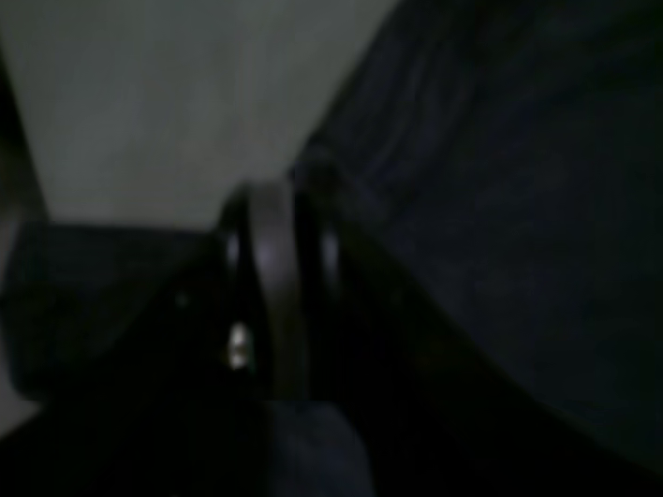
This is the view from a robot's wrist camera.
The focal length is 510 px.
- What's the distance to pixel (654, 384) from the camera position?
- 6.0 in
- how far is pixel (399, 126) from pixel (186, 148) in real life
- 2.8 in
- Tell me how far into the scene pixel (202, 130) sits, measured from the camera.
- 6.8 in
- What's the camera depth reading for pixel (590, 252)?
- 6.0 in
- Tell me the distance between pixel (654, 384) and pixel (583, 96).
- 3.3 in
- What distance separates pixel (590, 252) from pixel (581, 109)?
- 1.6 in
